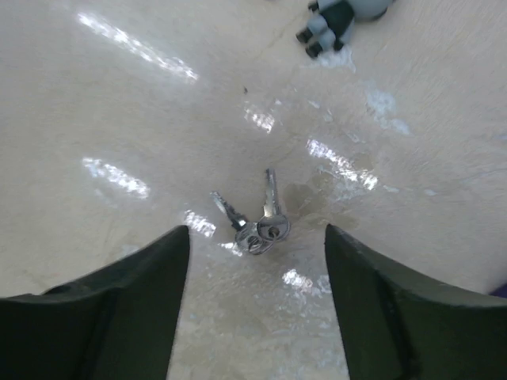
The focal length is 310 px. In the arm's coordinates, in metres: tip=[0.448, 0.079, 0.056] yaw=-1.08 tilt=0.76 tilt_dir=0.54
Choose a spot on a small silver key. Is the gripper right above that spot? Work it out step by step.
Small silver key: pixel (273, 226)
Where the gripper would land: (261, 215)
Error right in the picture ≈ 0.007 m
Error up in the picture ≈ -0.006 m
Picture right, in the arm's axes = (cos(yaw), sin(yaw)) = (cos(-1.08), sin(-1.08)) = (0.471, -0.882)
Picture up, in the arm's axes = (-sin(yaw), cos(yaw)) = (0.882, 0.471)
Move = error right × picture right + error up × picture up = 0.007 × (0.471, -0.882) + (-0.006) × (0.882, 0.471) = (-0.002, -0.009) m
Target = tip + move = (0.448, 0.079) + (-0.002, -0.009) = (0.446, 0.070) m
Distance to move = √((-0.002)² + (-0.009)²) = 0.009 m
Lined up (within 0.02 m)? 0.009 < 0.02, so yes
